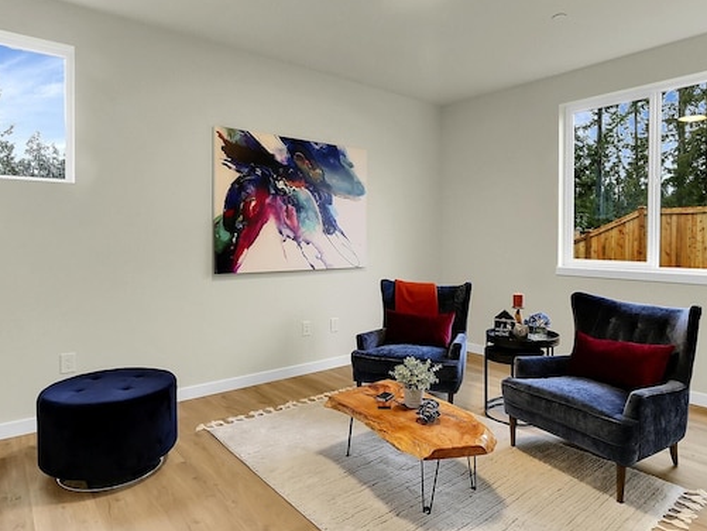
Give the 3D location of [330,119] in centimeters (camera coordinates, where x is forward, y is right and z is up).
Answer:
(459, -21, 137)

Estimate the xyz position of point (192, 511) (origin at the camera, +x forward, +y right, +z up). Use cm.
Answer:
(229, -75, -115)

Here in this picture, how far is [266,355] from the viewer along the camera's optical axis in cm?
425

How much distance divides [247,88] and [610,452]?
3.62 metres

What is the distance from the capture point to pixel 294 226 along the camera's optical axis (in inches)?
170

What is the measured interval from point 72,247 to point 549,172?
13.1 feet

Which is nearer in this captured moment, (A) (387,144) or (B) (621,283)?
(B) (621,283)

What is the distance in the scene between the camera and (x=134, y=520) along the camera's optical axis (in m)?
2.24

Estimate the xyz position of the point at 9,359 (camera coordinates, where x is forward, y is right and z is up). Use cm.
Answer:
(312, -214, -58)

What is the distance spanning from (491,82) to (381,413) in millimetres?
3554

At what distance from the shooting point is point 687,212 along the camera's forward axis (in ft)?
12.3

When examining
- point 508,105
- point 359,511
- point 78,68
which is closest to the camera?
point 359,511

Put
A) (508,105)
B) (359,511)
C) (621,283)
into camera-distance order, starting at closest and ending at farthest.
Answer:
(359,511)
(621,283)
(508,105)

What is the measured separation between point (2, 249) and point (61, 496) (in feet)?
5.10

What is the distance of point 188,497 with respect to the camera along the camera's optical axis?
2420mm

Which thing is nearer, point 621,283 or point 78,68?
point 78,68

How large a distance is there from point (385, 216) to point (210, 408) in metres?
2.55

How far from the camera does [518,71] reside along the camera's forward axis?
14.2 feet

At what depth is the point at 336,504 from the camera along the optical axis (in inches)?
91.3

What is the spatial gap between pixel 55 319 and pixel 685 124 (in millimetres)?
4821

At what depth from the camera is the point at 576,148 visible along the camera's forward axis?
4.48 metres

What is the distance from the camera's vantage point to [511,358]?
3.25 meters

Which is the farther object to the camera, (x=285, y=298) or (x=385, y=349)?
(x=285, y=298)
